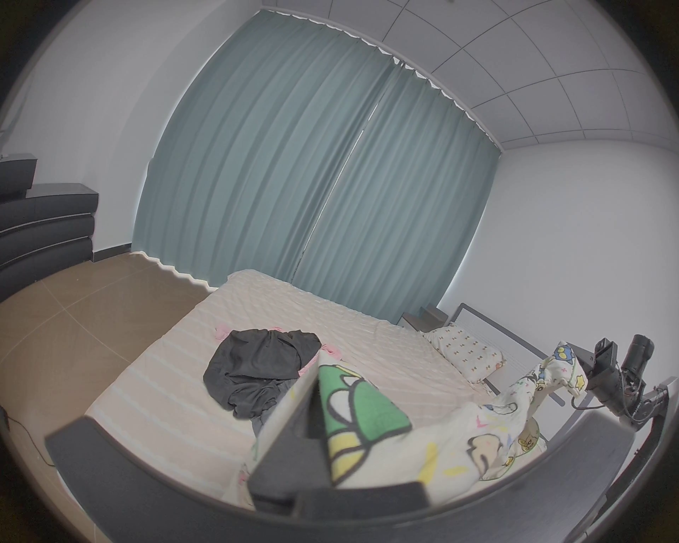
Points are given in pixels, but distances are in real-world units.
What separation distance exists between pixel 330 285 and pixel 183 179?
5.454 feet

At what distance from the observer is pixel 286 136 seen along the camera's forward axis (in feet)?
4.164

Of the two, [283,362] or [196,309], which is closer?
[283,362]

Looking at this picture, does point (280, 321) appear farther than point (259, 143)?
No

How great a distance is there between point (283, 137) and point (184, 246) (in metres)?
1.296

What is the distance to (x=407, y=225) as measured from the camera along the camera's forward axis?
1.676m

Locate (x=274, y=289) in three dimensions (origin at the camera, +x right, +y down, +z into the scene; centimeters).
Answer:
(-41.3, 11.9, 115.7)

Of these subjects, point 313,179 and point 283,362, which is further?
point 313,179

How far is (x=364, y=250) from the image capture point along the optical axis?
5.483 ft

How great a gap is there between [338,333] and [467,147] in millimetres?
2331

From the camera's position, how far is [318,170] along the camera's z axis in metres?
1.394

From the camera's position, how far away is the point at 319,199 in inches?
57.49

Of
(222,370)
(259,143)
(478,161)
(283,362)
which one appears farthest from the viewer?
(478,161)

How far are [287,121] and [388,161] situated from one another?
3.108 ft

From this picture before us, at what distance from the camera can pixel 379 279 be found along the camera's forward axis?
1.784 m

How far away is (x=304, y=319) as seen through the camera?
983mm

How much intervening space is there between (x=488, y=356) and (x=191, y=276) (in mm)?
2663

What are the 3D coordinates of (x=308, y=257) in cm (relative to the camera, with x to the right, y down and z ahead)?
(-26.3, -11.9, 159.1)

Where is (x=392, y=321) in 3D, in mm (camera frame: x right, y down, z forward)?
(604, 558, 1960)

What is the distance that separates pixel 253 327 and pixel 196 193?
136.1 centimetres

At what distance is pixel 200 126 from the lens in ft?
3.510

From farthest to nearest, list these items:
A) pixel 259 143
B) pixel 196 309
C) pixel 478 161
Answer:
pixel 478 161, pixel 259 143, pixel 196 309

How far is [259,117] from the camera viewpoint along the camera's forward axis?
117.2cm
